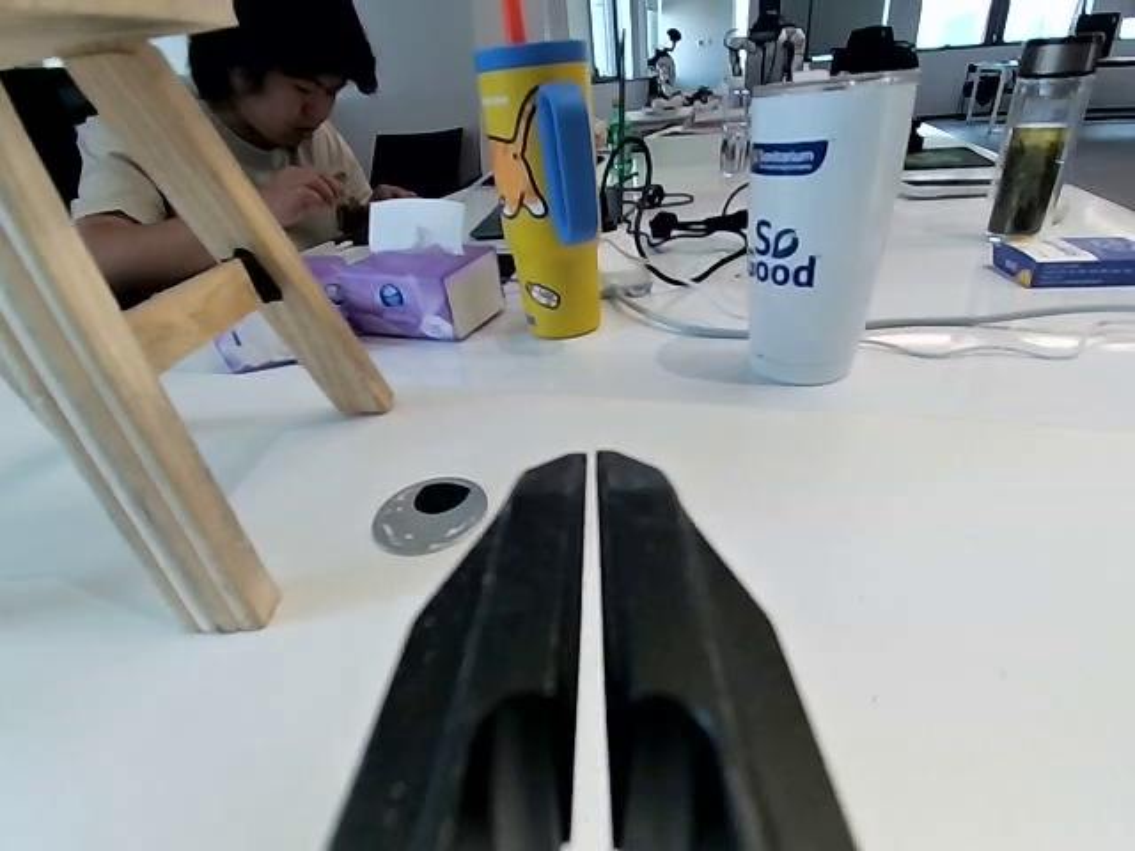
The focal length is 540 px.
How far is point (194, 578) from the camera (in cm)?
20.8
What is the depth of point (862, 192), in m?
0.29
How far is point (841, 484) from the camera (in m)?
0.27
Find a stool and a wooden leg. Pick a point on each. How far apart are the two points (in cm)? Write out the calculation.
Stool: pixel (84, 362), depth ~ 16.7 cm
Wooden leg: pixel (132, 87), depth ~ 22.7 cm
Gap across the image ~ 13.4 cm
Depth gap = 22.7 - 16.7 = 6.0 cm
Straight-line distance = sqrt(gap across the image**2 + depth gap**2) = sqrt(13.4**2 + 6.0**2) = 14.7 cm
